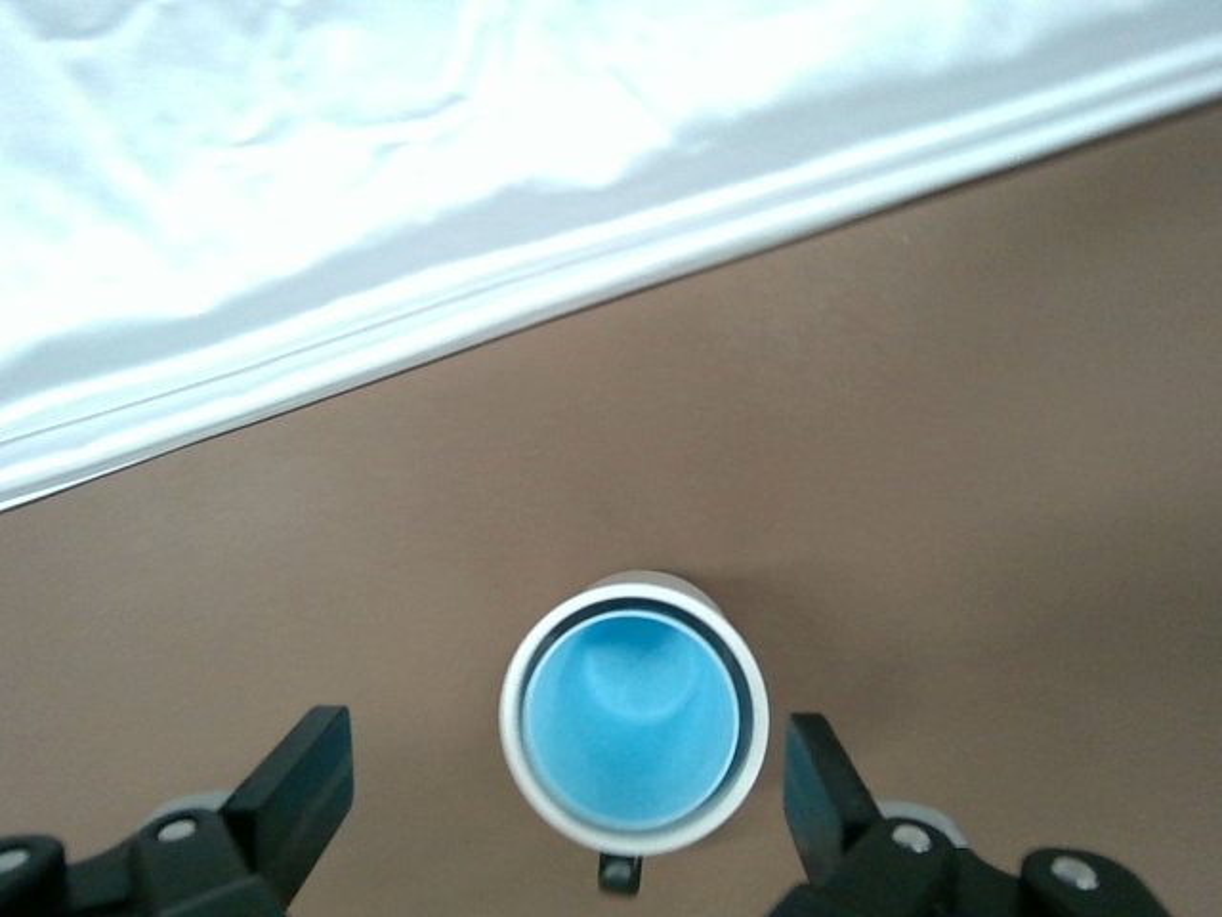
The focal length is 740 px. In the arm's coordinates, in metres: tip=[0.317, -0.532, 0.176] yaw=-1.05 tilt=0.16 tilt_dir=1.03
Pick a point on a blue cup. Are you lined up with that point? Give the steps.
Blue cup: pixel (631, 730)
Where the gripper would land: (625, 622)
Offset right in the picture ≈ 0.002 m
Offset up in the picture ≈ -0.047 m
Picture right, in the arm's axes = (cos(yaw), sin(yaw)) = (cos(-1.05), sin(-1.05)) = (0.498, -0.867)
Picture up, in the arm's axes = (-sin(yaw), cos(yaw)) = (0.867, 0.498)
Move = offset right · picture right + offset up · picture up = 0.002 · (0.498, -0.867) + (-0.047) · (0.867, 0.498) = (-0.040, -0.025) m
Target = tip + move = (0.317, -0.532) + (-0.040, -0.025) = (0.277, -0.557) m
Distance to move = √((-0.040)² + (-0.025)²) = 0.047 m
Lined up (within 0.02 m)? 0.047 ≥ 0.02, so no
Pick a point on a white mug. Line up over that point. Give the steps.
White mug: pixel (529, 763)
Where the gripper would land: (625, 622)
Offset right in the picture ≈ -0.030 m
Offset up in the picture ≈ -0.038 m
Picture right, in the arm's axes = (cos(yaw), sin(yaw)) = (cos(-1.05), sin(-1.05)) = (0.498, -0.867)
Picture up, in the arm's axes = (-sin(yaw), cos(yaw)) = (0.867, 0.498)
Move = offset right · picture right + offset up · picture up = -0.030 · (0.498, -0.867) + (-0.038) · (0.867, 0.498) = (-0.048, 0.007) m
Target = tip + move = (0.317, -0.532) + (-0.048, 0.007) = (0.269, -0.525) m
Distance to move = √((-0.048)² + 0.007²) = 0.049 m
Lined up before the move (within 0.02 m)? 0.049 ≥ 0.02, so no
